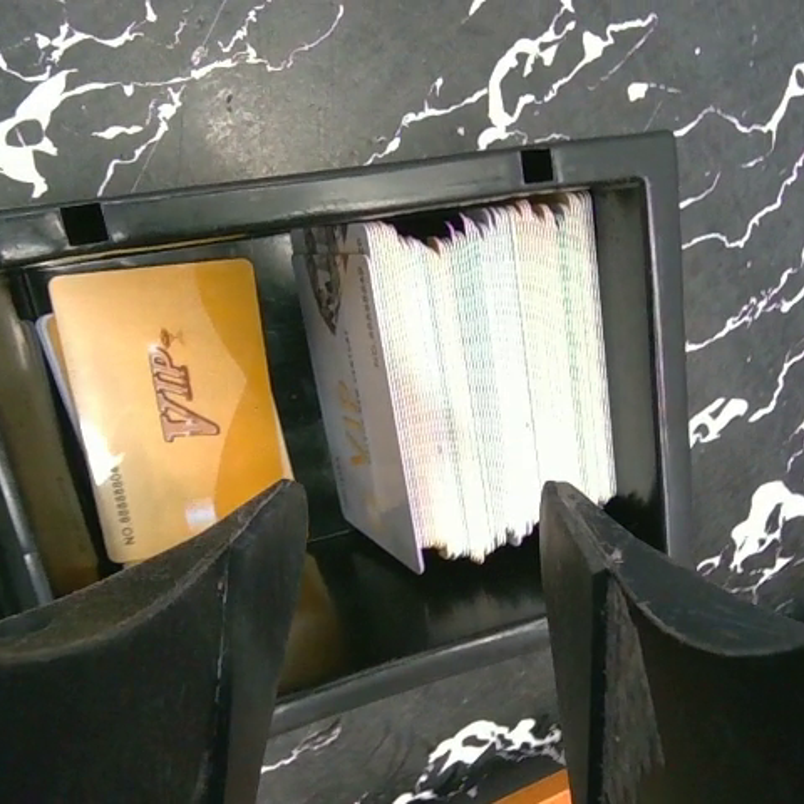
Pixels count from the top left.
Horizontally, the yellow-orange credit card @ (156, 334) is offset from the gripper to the left.
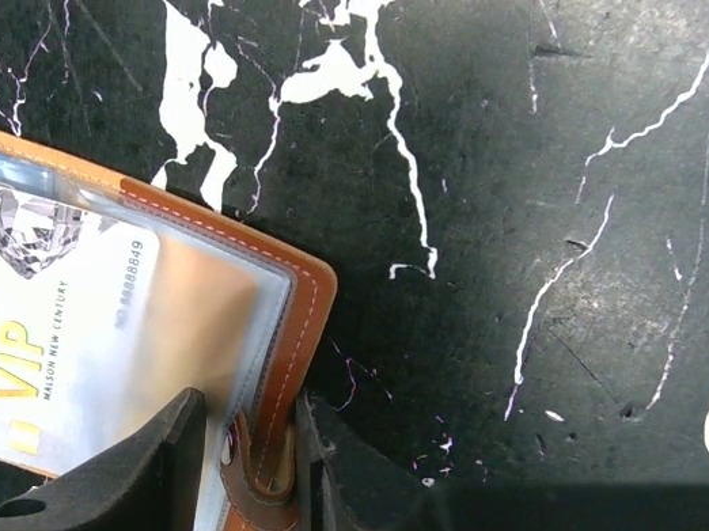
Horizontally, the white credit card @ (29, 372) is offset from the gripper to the left.
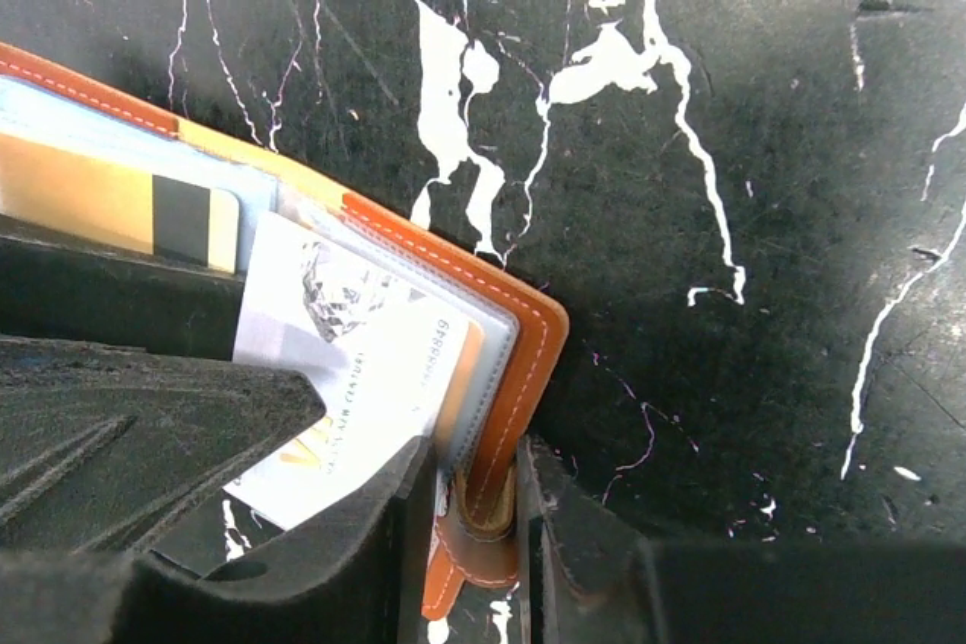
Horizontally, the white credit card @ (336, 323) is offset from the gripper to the left.
